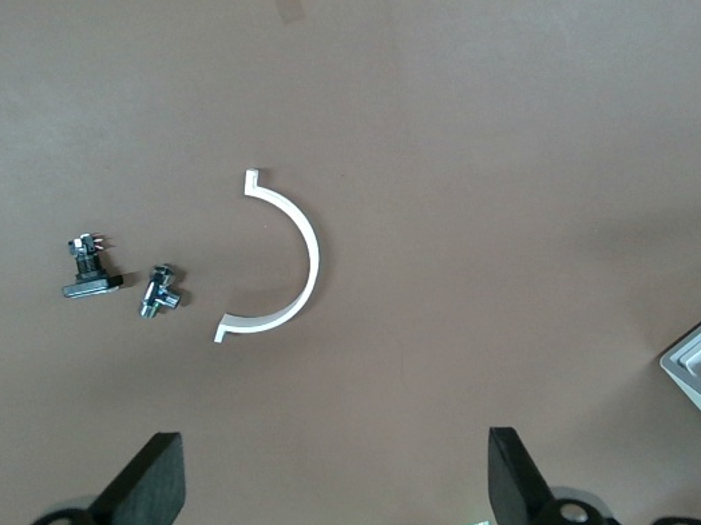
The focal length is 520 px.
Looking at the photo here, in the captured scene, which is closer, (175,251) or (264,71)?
(264,71)

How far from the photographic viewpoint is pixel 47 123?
0.54 meters

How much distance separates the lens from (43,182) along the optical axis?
553 mm

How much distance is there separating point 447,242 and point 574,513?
0.47m

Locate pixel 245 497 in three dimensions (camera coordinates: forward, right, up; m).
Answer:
(0.647, -0.128, -0.289)

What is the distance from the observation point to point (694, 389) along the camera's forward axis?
52.0 cm

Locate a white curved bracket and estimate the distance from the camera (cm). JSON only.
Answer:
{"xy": [312, 257], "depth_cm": 55.4}

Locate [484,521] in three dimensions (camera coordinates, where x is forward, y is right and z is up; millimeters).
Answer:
(649, 168, -325)

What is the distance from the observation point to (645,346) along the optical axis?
583 millimetres

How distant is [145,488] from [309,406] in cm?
49.8

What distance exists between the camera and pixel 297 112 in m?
0.53

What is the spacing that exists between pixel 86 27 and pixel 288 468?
0.53 meters

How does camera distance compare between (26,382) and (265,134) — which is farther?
(26,382)

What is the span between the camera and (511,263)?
562 mm

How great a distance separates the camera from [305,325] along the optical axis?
587 millimetres

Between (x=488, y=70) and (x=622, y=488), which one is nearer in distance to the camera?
(x=488, y=70)

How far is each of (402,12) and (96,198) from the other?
0.37 metres

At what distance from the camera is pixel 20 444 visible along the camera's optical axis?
0.64 m
